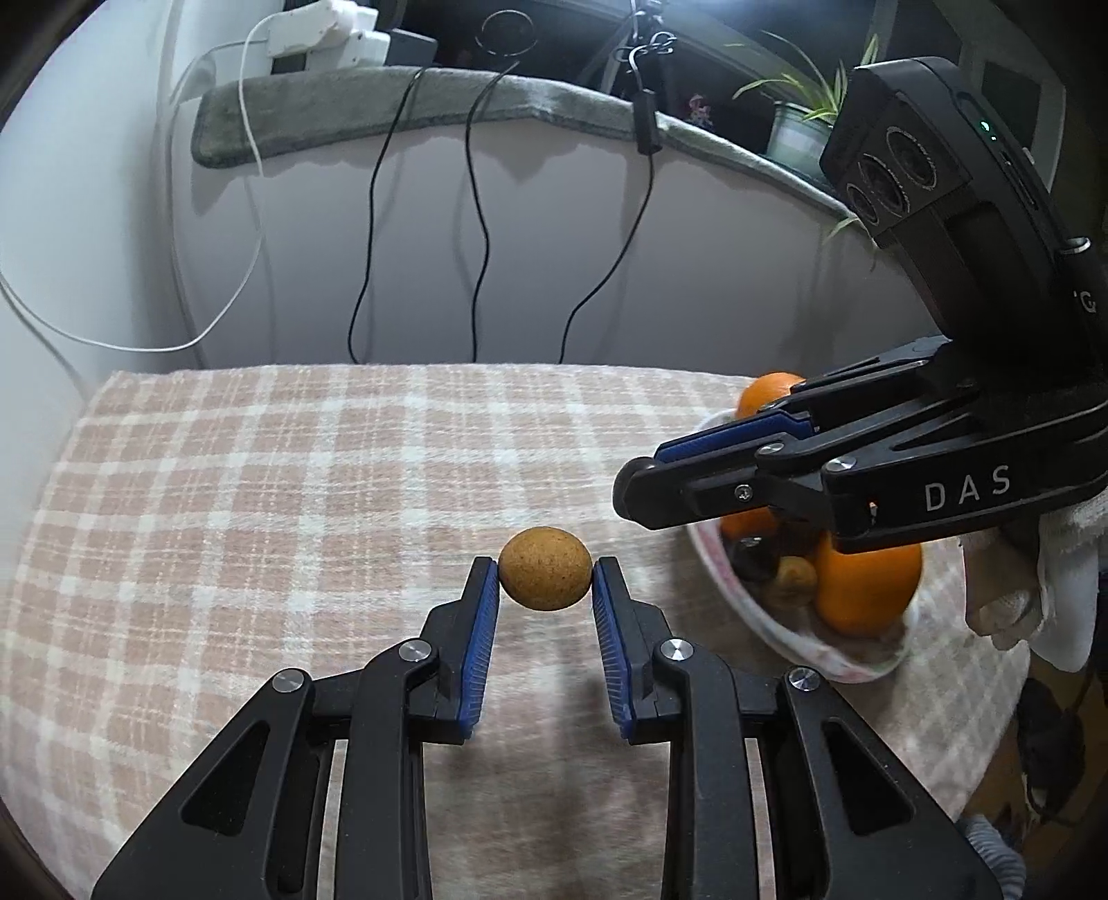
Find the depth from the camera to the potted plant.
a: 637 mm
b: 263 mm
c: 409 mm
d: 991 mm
c
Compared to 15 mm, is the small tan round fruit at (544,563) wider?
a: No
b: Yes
b
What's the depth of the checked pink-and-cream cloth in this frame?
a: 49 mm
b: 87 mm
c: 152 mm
c
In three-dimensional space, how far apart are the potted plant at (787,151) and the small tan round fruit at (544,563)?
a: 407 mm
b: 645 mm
b
